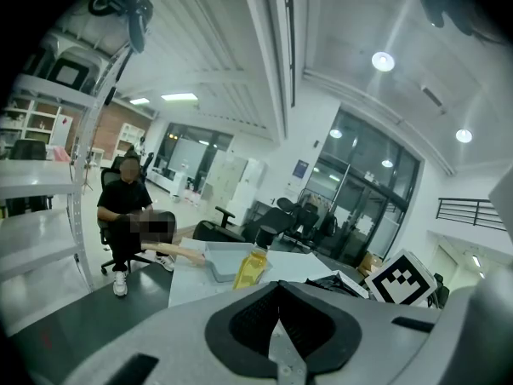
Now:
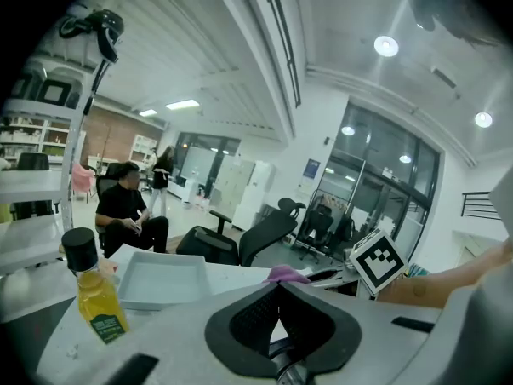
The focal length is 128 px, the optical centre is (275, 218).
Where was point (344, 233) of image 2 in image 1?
[328, 229]
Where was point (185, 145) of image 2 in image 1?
[172, 136]
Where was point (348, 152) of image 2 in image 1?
[335, 155]
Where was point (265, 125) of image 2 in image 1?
[259, 124]
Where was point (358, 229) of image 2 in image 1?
[340, 226]
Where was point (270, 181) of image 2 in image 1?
[262, 178]
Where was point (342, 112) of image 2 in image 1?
[333, 116]
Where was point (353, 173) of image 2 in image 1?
[337, 173]
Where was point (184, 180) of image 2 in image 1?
[172, 172]
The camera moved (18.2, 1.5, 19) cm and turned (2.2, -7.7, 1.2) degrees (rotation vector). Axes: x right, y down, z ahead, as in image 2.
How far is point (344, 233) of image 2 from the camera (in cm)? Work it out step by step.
Same point in image 1: (328, 229)
Lens distortion: too large to triangulate
Depth ≈ 281.3 cm
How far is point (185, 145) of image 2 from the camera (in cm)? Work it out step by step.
Same point in image 1: (172, 136)
Lens distortion: too large to triangulate
Depth ≈ 392.7 cm
